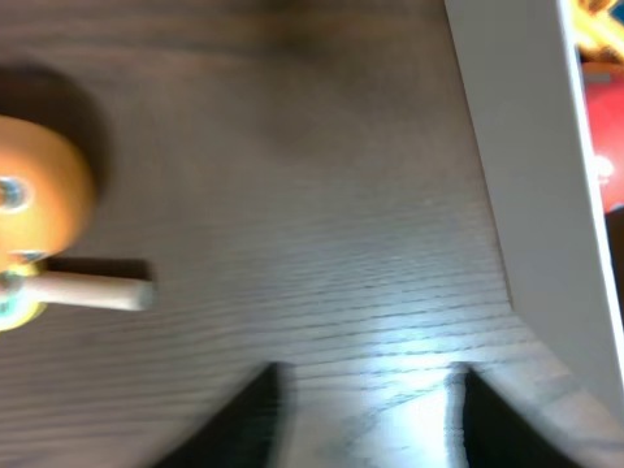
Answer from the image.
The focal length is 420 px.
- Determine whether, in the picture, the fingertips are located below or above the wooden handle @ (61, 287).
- In the picture, the fingertips are below the wooden handle @ (61, 287).
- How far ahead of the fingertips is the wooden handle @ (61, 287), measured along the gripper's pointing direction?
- Close to 3.9 inches.
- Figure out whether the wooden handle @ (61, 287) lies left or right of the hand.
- Left, that's it.
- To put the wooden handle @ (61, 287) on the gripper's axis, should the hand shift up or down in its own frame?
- Move the gripper down.
